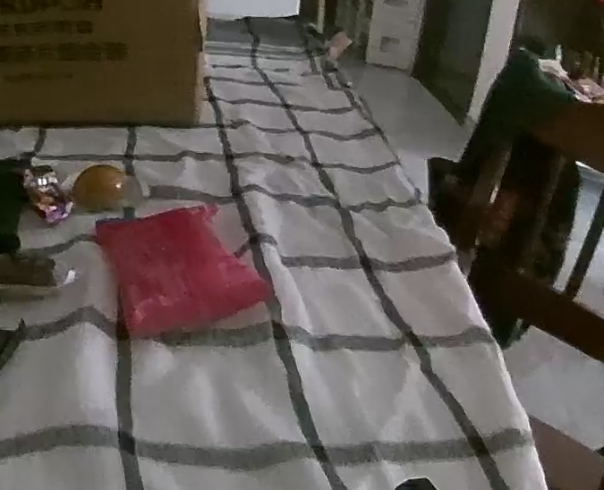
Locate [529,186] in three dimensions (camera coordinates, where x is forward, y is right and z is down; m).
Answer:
(0.452, 0.200, -0.054)

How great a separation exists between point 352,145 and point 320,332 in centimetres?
18.8

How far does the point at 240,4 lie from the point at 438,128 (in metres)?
1.51

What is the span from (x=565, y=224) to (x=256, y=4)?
1.18 meters

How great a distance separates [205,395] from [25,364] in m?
0.06

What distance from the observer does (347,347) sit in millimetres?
205

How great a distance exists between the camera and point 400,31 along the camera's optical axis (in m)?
3.38

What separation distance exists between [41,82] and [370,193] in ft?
0.70

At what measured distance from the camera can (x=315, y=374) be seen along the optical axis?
19.1 centimetres

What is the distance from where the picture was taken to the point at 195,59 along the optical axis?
12.91 inches

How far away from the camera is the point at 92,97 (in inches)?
12.89

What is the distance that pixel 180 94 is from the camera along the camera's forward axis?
1.112 feet

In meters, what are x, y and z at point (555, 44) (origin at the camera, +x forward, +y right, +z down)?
(2.269, 1.220, -0.940)

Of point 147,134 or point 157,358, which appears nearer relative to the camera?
point 157,358

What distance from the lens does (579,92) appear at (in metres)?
2.06

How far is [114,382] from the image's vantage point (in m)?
0.17

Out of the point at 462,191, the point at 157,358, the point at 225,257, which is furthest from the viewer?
the point at 462,191

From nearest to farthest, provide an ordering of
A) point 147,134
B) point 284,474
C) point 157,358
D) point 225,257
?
point 284,474, point 157,358, point 225,257, point 147,134

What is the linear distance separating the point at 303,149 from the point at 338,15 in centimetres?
378.5

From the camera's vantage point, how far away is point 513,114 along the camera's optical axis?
431mm

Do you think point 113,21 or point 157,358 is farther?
point 113,21

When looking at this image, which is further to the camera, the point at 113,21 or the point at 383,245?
the point at 113,21

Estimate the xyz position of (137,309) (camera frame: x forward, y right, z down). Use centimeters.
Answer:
(18.9, -5.8, 2.3)
